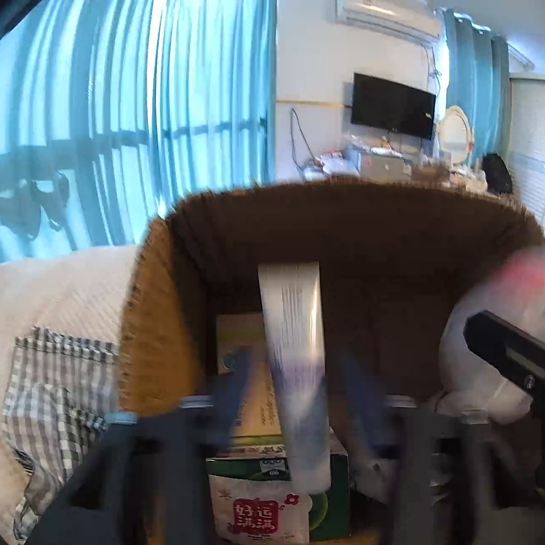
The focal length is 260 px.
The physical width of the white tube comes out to 21 mm.
